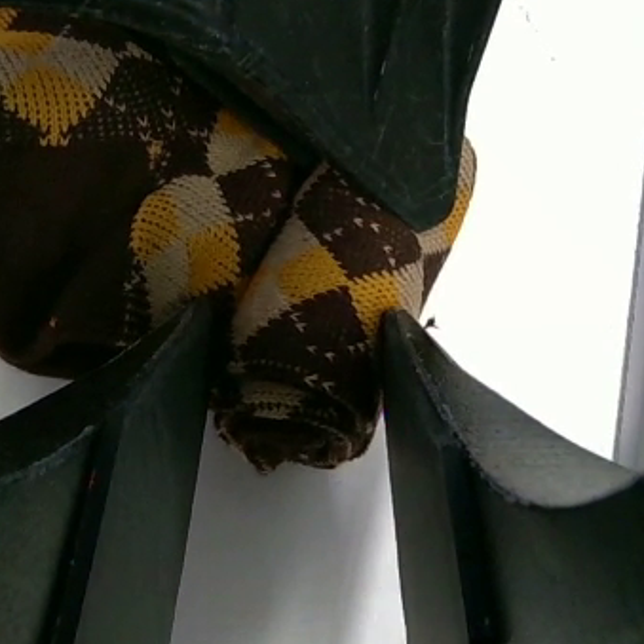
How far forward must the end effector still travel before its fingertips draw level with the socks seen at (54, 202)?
1.1 centimetres

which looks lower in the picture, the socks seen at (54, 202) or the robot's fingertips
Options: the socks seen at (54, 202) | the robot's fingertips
the robot's fingertips

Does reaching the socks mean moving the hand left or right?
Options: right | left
left

